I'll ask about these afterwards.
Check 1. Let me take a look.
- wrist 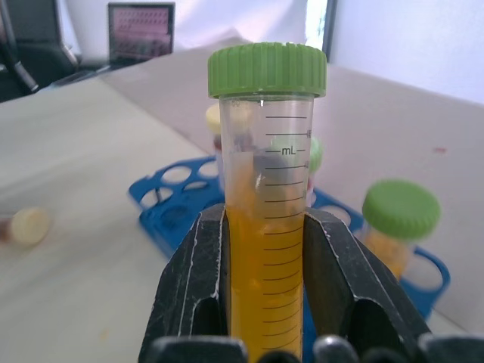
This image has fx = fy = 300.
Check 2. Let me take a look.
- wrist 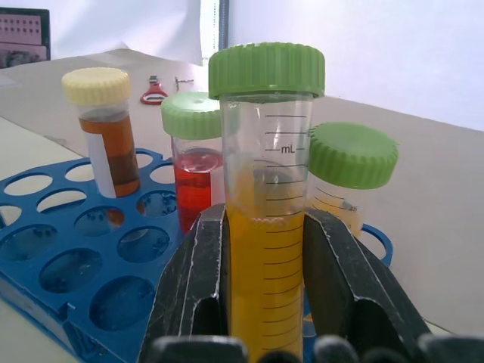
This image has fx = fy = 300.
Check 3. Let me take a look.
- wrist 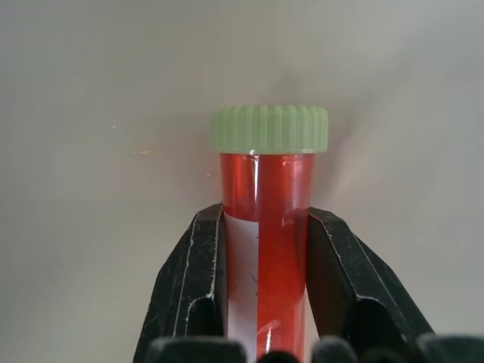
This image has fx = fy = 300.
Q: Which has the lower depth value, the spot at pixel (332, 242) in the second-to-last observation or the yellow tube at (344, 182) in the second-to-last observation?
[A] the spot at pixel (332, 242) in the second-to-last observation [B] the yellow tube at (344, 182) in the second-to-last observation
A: A
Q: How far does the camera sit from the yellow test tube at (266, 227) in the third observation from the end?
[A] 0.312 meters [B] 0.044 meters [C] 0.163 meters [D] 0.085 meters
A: D
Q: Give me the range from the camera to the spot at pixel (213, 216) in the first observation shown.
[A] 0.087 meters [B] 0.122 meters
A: A
